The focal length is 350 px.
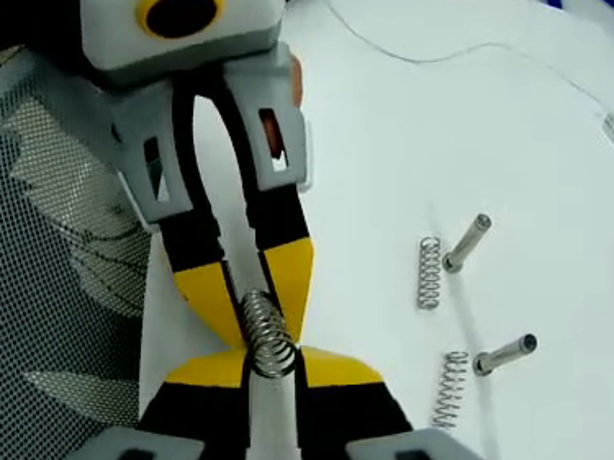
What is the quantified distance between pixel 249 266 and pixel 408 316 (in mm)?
118

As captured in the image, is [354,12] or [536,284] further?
[354,12]

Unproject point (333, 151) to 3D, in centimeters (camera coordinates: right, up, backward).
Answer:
(2.4, 7.0, -30.6)

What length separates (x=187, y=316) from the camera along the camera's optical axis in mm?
223

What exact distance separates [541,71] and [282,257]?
1.782ft

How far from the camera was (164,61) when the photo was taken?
0.366 feet

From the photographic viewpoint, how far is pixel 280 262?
0.454ft

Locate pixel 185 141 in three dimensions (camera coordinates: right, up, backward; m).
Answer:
(-0.053, 0.038, -0.140)

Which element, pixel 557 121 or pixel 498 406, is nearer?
pixel 498 406

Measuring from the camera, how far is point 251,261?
24.7cm

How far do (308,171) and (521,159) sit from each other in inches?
11.29

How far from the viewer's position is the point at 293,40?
416mm

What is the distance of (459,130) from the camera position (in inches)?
12.93

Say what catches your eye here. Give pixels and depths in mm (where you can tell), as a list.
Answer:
- mesh chair [23, 275]
- white table [531, 143]: 325 mm
- spring [269, 347]: 126 mm

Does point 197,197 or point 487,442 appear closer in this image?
point 197,197

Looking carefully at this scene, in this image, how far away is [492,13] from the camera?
0.528m

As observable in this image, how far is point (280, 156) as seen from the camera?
147 millimetres

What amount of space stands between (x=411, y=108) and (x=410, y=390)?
0.901 feet
